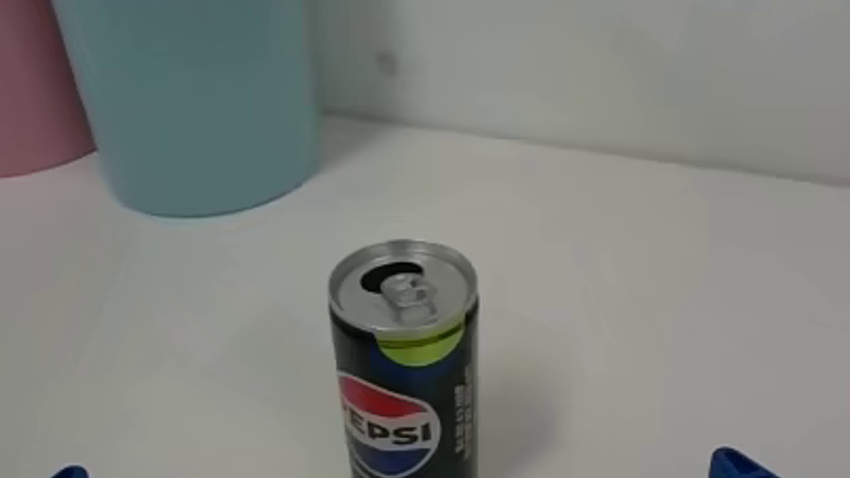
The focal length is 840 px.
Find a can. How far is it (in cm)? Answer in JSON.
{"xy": [404, 337], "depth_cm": 27.0}
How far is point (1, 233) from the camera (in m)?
0.53
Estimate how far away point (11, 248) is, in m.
0.52
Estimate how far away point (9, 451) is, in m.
0.37
